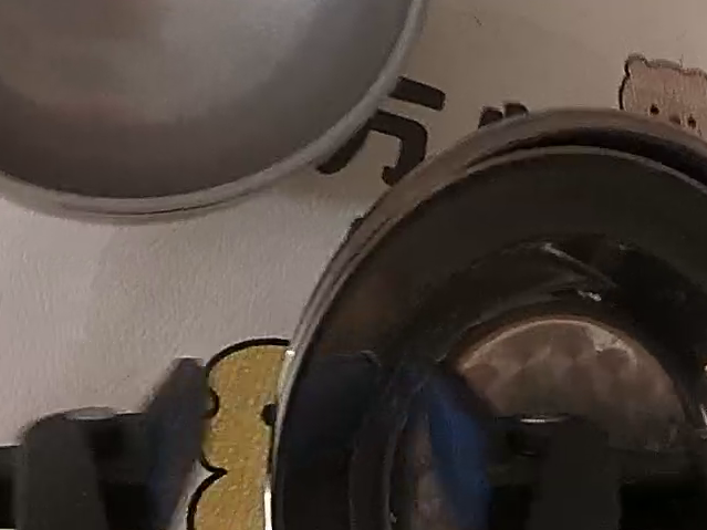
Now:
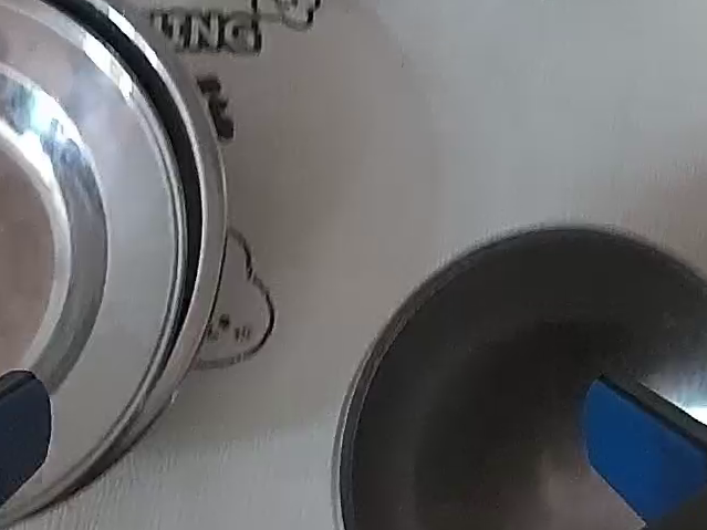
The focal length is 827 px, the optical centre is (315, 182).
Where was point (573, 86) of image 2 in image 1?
out of view
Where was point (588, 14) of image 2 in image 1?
out of view
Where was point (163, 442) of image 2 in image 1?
out of view
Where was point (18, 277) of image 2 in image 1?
hidden
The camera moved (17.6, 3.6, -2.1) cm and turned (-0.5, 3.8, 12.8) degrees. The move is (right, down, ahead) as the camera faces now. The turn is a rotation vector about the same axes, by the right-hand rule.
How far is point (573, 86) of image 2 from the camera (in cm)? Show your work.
In image 1: out of view, so can't triangulate
Estimated depth ≈ 27.7 cm
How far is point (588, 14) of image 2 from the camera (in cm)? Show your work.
In image 1: out of view, so can't triangulate
Estimated depth ≈ 28.9 cm
